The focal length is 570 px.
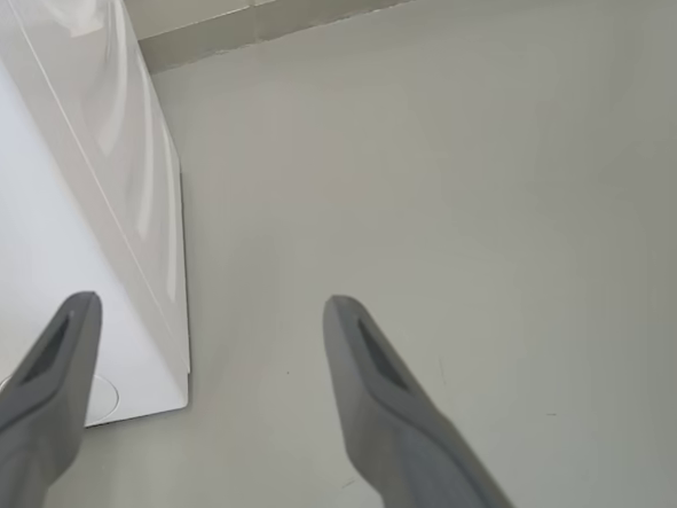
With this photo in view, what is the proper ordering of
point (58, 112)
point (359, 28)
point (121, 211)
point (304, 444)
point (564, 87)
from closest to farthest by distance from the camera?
point (58, 112) < point (121, 211) < point (304, 444) < point (564, 87) < point (359, 28)

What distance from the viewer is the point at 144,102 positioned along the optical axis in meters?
0.57

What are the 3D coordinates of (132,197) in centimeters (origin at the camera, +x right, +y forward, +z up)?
(-16.8, 44.0, 4.5)

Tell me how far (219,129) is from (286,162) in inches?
5.74

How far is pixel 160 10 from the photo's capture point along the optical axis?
95.2 cm

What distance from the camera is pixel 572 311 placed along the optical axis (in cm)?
54.8

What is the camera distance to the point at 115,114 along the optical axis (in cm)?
43.4

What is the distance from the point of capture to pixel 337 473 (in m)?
0.47

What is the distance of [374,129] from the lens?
770 mm

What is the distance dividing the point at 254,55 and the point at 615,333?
695 millimetres

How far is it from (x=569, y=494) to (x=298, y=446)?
0.19 meters

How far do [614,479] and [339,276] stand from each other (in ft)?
0.90

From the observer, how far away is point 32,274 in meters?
0.34

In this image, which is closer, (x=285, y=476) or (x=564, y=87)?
(x=285, y=476)

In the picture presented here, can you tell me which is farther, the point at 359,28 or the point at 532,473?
the point at 359,28

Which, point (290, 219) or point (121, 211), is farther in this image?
point (290, 219)

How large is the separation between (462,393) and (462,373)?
0.064ft

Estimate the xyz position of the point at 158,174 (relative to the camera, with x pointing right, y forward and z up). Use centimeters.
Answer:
(-18.8, 57.2, 8.3)

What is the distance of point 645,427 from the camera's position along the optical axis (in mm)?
474

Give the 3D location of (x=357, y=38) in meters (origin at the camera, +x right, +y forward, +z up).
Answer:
(0.033, 0.933, 0.353)

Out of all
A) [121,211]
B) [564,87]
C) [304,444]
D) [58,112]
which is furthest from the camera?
[564,87]

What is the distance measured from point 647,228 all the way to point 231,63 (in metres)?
0.66

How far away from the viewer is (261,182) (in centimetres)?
72.2
